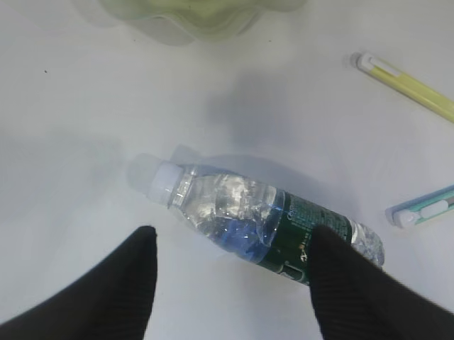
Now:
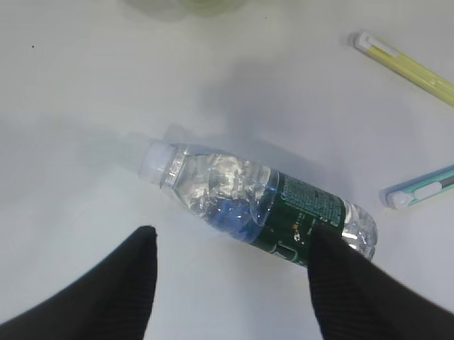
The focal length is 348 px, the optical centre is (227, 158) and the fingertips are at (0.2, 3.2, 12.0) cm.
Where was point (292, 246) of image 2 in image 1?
[299, 266]
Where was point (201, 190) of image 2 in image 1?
[208, 210]
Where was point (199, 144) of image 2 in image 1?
[206, 164]
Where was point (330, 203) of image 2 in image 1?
[337, 223]
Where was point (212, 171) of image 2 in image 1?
[219, 191]
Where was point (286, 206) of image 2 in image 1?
[293, 226]
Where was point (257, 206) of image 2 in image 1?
[264, 227]
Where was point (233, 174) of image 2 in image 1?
[240, 194]
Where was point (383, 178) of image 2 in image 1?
[388, 198]
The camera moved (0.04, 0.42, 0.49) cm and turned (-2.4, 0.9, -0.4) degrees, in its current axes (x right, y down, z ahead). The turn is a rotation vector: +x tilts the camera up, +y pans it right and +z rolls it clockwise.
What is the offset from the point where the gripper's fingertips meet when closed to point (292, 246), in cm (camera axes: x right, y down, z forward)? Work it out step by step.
Match in image 1: (299, 266)
Lens distortion: small
With the camera's turn undone = (299, 266) rotated by (2.4, -0.9, 0.4) degrees = (292, 250)
Disparity in y = 250 − 246 = 4 px, too small to triangulate
Depth ≈ 24.6 cm
Right of the camera = (x − centre x) × depth / focal length = (292 − 227) × 24.6 / 348 = 4.6 cm
Down from the camera = (y − centre y) × depth / focal length = (246 − 158) × 24.6 / 348 = 6.2 cm
Offset = (right, down, depth) − fingertips = (4.6, 6.2, 24.6) − (0.2, 3.2, 12.0) = (4.4, 3.0, 12.6) cm
Would closing now pinch that exact spot? no
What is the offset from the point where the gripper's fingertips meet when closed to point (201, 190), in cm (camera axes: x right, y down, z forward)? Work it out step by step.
Match in image 1: (208, 210)
Lens distortion: small
With the camera's turn undone = (208, 210) rotated by (2.4, -0.9, 0.4) degrees = (202, 195)
Disparity in y = 195 − 190 = 5 px, too small to triangulate
Depth ≈ 24.9 cm
Right of the camera = (x − centre x) × depth / focal length = (201 − 227) × 24.9 / 348 = -1.9 cm
Down from the camera = (y − centre y) × depth / focal length = (190 − 158) × 24.9 / 348 = 2.3 cm
Offset = (right, down, depth) − fingertips = (-1.9, 2.3, 24.9) − (0.2, 3.2, 12.0) = (-2.1, -0.9, 12.9) cm
Would closing now pinch that exact spot? no
